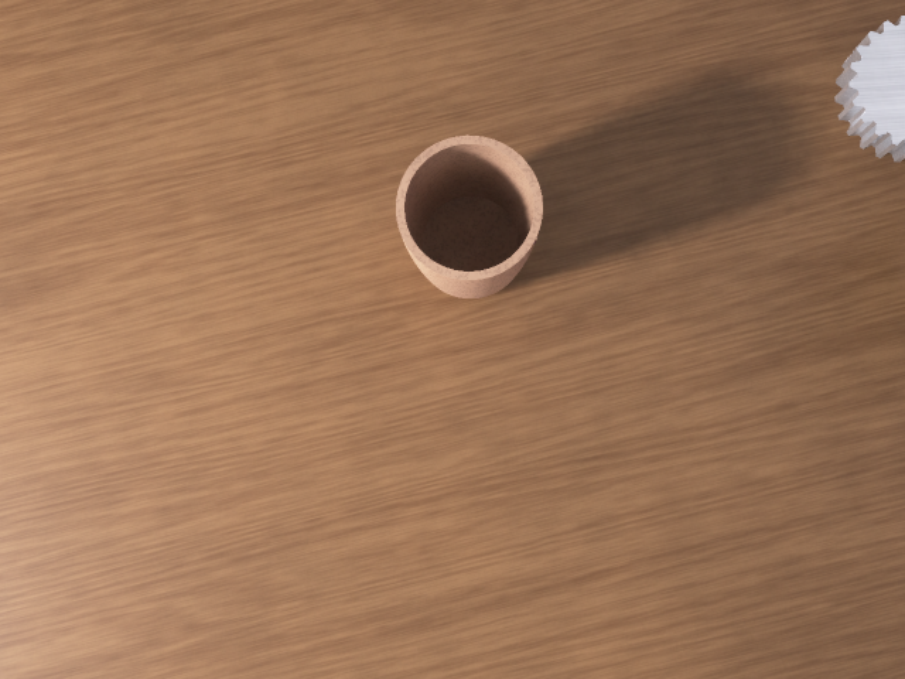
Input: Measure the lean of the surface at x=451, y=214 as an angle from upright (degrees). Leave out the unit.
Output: 90
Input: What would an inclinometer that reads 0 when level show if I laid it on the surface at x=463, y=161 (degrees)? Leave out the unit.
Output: 88
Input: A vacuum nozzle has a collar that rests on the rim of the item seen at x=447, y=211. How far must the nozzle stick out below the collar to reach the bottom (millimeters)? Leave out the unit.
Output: 72
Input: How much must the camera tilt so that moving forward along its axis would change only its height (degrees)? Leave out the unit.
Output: 6
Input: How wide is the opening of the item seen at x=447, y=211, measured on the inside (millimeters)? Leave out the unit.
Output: 47
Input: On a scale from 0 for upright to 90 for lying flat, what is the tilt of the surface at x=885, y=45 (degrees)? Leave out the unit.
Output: 90
